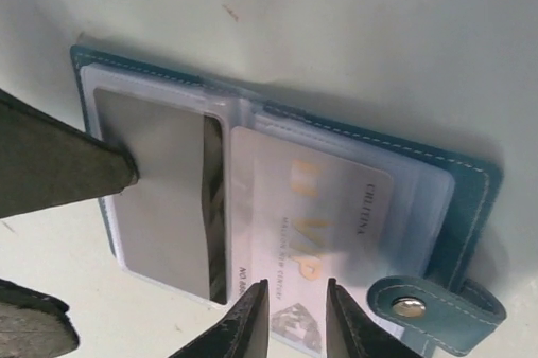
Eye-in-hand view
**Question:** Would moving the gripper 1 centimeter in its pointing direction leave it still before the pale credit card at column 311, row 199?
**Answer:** Yes.

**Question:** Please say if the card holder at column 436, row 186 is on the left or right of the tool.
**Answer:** Right.

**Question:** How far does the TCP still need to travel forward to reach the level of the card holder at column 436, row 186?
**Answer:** ~0.4 inches.

